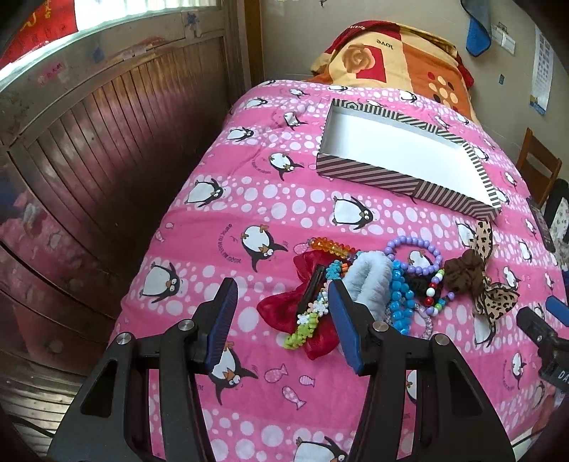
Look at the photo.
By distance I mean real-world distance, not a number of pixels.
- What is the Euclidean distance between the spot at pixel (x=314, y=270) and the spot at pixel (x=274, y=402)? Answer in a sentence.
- As the crow flies, the spot at pixel (x=314, y=270) to the spot at pixel (x=274, y=402) is 12.6 centimetres.
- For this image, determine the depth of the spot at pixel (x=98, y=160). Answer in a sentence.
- From the lens, the spot at pixel (x=98, y=160) is about 23.0 centimetres away.
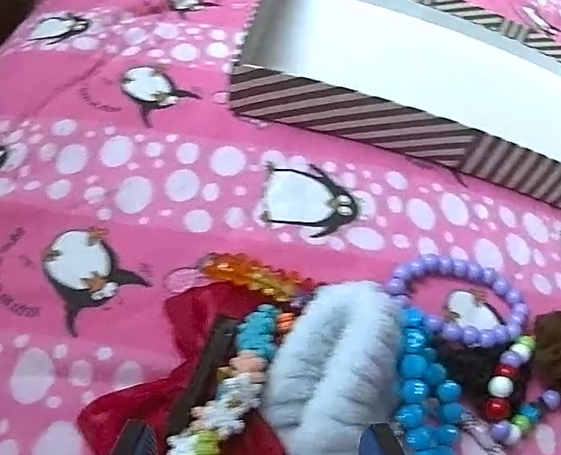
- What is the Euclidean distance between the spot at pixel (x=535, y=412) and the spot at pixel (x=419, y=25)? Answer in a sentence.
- As the crow flies, the spot at pixel (x=535, y=412) to the spot at pixel (x=419, y=25) is 36.6 centimetres.
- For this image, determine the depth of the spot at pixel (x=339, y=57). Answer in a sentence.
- From the lens, the spot at pixel (x=339, y=57) is about 36.0 centimetres away.
